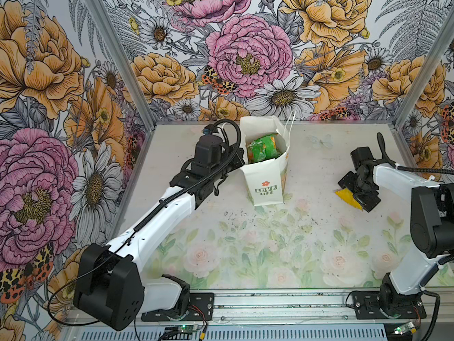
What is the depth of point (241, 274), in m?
0.81
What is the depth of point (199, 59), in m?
1.03
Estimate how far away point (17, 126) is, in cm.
59.7
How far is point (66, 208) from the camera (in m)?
0.74
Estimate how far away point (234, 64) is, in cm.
104.2
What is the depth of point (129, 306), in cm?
42.7
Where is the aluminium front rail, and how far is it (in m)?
(310, 307), 0.769 m
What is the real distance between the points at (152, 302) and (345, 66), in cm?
99.4
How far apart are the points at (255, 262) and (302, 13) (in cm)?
85.0
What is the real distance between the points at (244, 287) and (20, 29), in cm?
88.2
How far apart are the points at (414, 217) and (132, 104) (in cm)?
110.8
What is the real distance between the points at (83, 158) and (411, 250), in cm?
94.4
